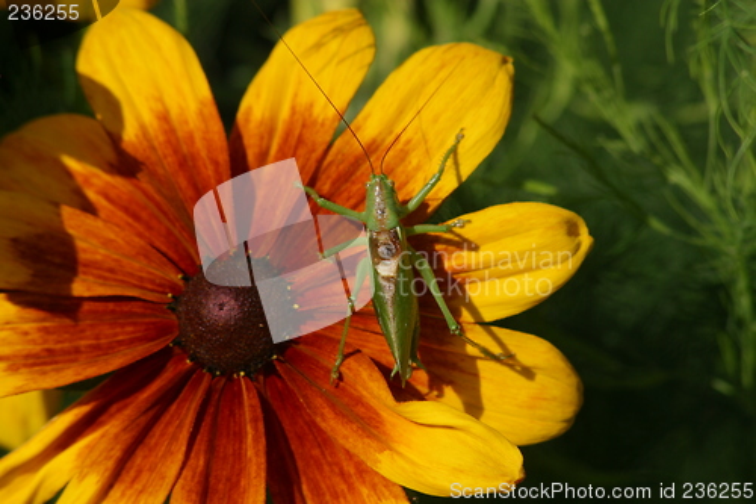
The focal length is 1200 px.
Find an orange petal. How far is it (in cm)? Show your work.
Pixel: (398, 426)
Edges: (277, 362), (516, 480)
Apparent size = sqrt((516 - 277)^2 + (480 - 362)^2) = 267 px
Actual size: about 4.2 cm
Distance = focal length * actual size / apparent size = 1200 * 4.2 / 267 = 18.9 cm
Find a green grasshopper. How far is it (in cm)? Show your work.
Pixel: (395, 270)
Edges: (350, 127), (407, 379)
Apparent size = sqrt((407 - 350)^2 + (379 - 127)^2) = 258 px
Actual size: about 4.3 cm
Distance = focal length * actual size / apparent size = 1200 * 4.3 / 258 = 20.0 cm
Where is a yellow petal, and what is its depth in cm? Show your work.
Pixel: (484, 382)
Edges: (330, 327), (578, 409)
Apparent size = sqrt((578 - 330)^2 + (409 - 327)^2) = 261 px
Actual size: about 4.2 cm
Distance = focal length * actual size / apparent size = 1200 * 4.2 / 261 = 19.3 cm
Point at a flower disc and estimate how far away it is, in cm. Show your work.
Pixel: (224, 321)
Edges: (215, 262), (235, 373)
Apparent size = sqrt((235 - 215)^2 + (373 - 262)^2) = 113 px
Actual size: about 1.9 cm
Distance = focal length * actual size / apparent size = 1200 * 1.9 / 113 = 20.2 cm
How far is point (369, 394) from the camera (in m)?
0.193
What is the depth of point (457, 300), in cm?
19.7
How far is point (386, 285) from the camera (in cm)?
19.7
